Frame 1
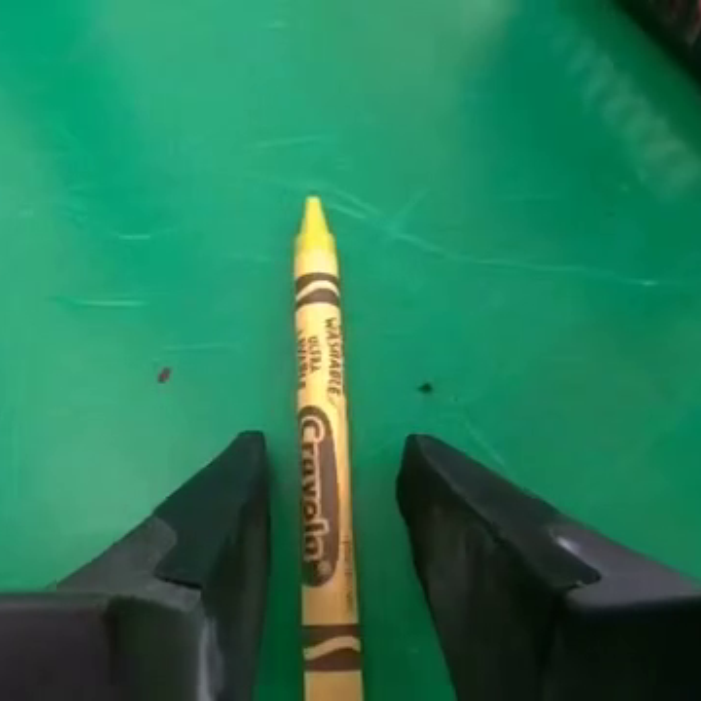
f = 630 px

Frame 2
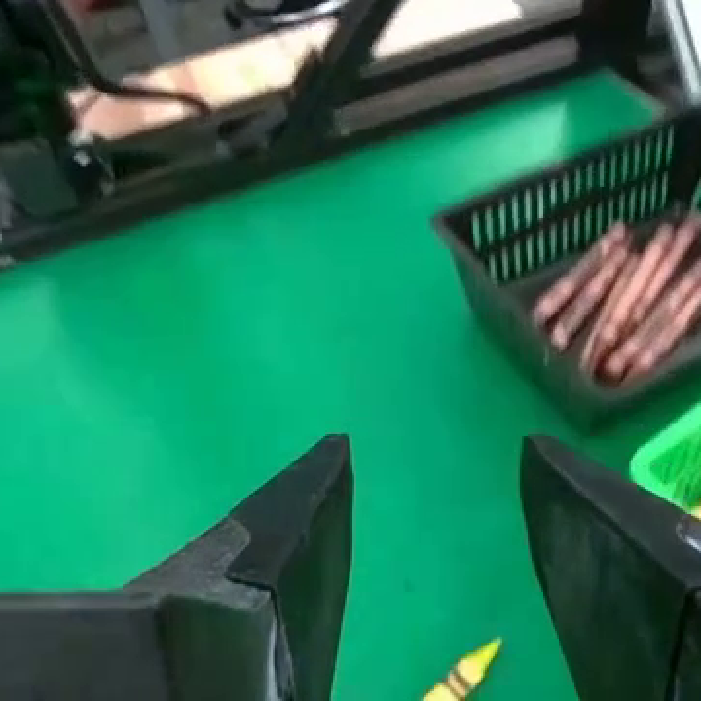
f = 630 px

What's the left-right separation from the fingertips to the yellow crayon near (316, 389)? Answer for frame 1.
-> left by 0.004 m
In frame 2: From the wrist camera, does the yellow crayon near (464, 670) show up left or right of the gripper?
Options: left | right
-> right
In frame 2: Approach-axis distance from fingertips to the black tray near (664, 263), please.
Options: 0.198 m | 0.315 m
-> 0.198 m
